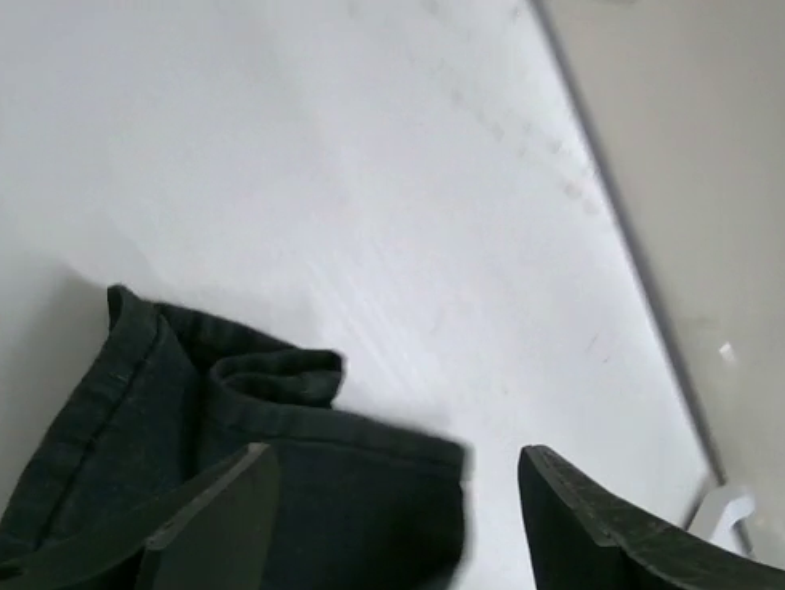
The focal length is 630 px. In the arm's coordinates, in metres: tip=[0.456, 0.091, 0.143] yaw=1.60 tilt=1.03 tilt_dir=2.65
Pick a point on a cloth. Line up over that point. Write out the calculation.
Cloth: at (185, 385)
Spot straight below the gripper: (219, 420)
Offset right in the image ≈ -0.012 m
Offset up in the image ≈ 0.012 m
Image right, in the arm's axes = (cos(yaw), sin(yaw)) = (cos(1.60), sin(1.60)) = (-0.029, 1.000)
Image up, in the arm's axes = (-sin(yaw), cos(yaw)) = (-1.000, -0.029)
Move = offset right * image right + offset up * image up = -0.012 * (-0.029, 1.000) + 0.012 * (-1.000, -0.029) = (-0.012, -0.012) m
Target = tip + move = (0.456, 0.091) + (-0.012, -0.012) = (0.444, 0.079) m
Length of the move = sqrt((-0.012)^2 + (-0.012)^2) = 0.017 m
Lined up before the move (within 0.02 m)? 0.017 < 0.02, so yes
